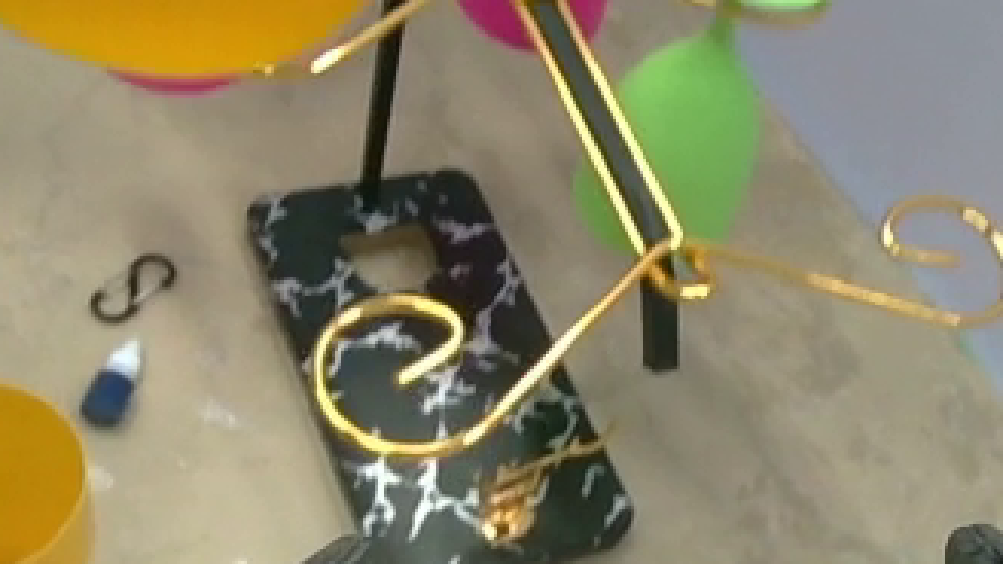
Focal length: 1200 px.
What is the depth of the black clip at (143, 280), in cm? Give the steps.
Real span ≈ 5.2 cm
Edges: (95, 317), (170, 260)
Span in the image = √((170 - 95)² + (317 - 260)²) = 94 px
Depth = focal length × real span / span in the image = 1200 × 5.2 / 94 = 66.4 cm
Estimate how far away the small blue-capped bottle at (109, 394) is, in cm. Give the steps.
Real span ≈ 5.2 cm
Edges: (94, 426), (138, 338)
Span in the image = √((138 - 94)² + (426 - 338)²) = 98 px
Depth = focal length × real span / span in the image = 1200 × 5.2 / 98 = 63.7 cm
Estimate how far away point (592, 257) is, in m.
0.760
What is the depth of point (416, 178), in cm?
72.8
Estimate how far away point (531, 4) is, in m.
0.445
